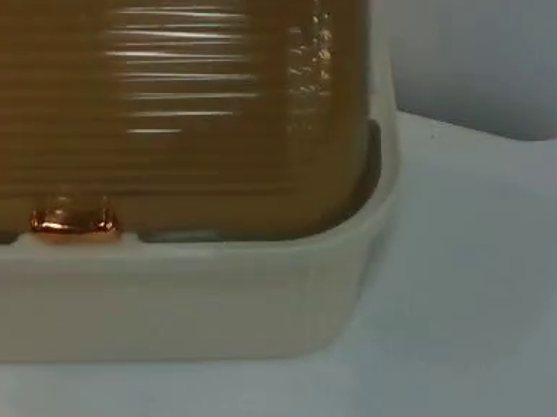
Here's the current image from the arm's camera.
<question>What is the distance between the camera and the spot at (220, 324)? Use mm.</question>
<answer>517 mm</answer>
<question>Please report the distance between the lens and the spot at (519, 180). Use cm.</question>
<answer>67.1 cm</answer>
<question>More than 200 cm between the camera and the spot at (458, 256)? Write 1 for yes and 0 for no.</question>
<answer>0</answer>
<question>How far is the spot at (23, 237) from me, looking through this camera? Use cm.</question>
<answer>45.0 cm</answer>
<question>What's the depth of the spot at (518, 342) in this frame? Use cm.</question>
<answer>57.3 cm</answer>
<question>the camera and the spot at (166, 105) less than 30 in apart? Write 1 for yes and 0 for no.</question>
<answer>1</answer>
